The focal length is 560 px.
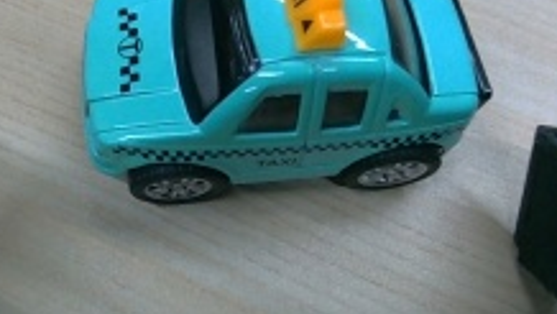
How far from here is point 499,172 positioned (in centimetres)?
11.1

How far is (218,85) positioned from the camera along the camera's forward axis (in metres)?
0.080

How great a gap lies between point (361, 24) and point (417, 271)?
4.6cm

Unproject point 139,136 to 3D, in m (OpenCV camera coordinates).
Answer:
(-0.021, -0.003, 0.082)

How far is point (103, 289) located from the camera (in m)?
0.093

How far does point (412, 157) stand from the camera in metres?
0.095

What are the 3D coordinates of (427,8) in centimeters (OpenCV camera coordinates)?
(2.3, -2.4, 9.1)

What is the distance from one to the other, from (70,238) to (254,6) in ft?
0.169

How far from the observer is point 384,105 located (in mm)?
84

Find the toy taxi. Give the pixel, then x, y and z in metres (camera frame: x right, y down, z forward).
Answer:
(282, 59), at (0.000, -0.013, 0.077)

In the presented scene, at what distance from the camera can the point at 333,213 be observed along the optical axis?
0.103 metres

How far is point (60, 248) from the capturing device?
94 mm

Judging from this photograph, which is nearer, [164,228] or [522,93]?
[164,228]

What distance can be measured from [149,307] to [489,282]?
0.189 feet

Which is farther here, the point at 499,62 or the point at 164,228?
the point at 499,62

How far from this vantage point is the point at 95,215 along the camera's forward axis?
0.319 feet

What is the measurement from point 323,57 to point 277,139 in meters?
0.015
